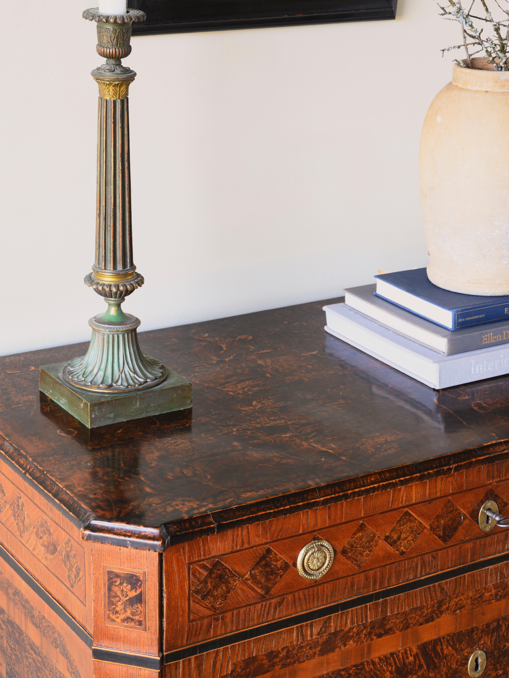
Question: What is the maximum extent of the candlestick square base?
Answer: 133mm

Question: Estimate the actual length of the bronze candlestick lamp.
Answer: 352mm

